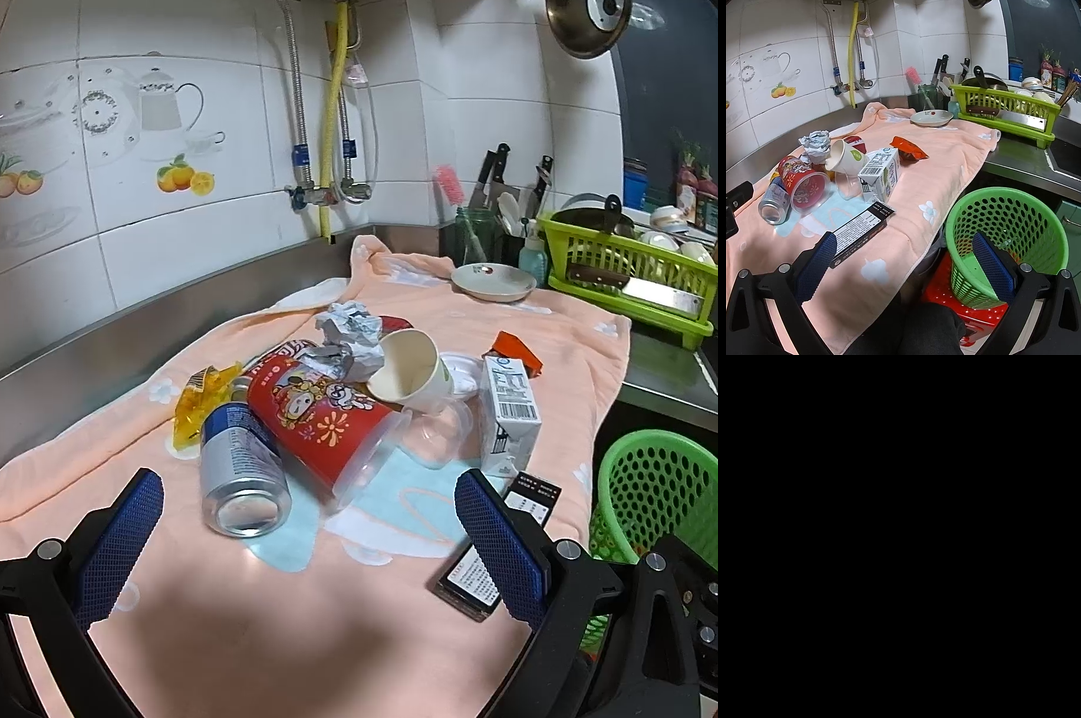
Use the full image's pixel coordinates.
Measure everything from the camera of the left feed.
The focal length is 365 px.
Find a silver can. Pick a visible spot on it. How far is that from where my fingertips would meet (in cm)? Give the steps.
Where the fingertips would meet: pixel (308, 465), depth ≈ 13.1 cm
Silver can: pixel (241, 469), depth ≈ 23.9 cm
Ahead = object depth - fingertip depth = 23.9 - 13.1 = 10.8 cm
Right of the fingertips ≈ -4.6 cm
Down from the fingertips ≈ 3.3 cm
Distance = √(ahead² + right² + down²) = √(10.8² + (-4.6)² + 3.3²) = 12.2 cm
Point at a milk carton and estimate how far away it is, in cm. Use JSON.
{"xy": [509, 413], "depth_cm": 25.7}
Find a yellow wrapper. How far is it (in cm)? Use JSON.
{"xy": [203, 401], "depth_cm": 36.5}
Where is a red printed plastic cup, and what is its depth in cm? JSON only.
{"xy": [324, 422], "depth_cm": 25.1}
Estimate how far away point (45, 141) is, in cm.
27.2
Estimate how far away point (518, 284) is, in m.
0.66
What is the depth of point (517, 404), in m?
0.27
